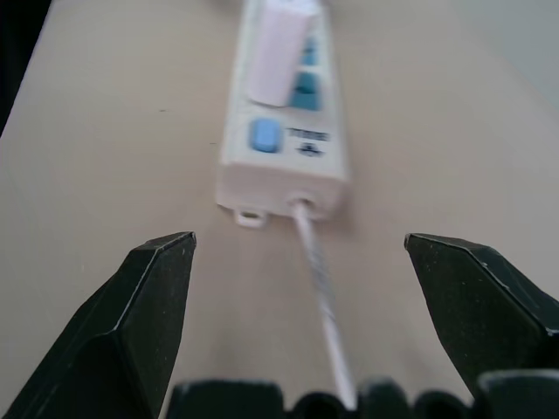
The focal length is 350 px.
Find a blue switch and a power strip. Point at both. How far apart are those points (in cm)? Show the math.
Blue switch: pixel (266, 137), depth ≈ 15.8 cm
Power strip: pixel (284, 156), depth ≈ 15.8 cm
Gap across the image ≈ 1.2 cm
Depth gap = 15.8 − 15.8 = 0.0 cm
Distance = √(gap across the image² + depth gap²) = √(1.2² + 0.0²) = 1.2 cm
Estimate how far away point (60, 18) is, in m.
0.241
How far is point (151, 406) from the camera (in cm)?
6.6
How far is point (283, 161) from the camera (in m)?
0.156
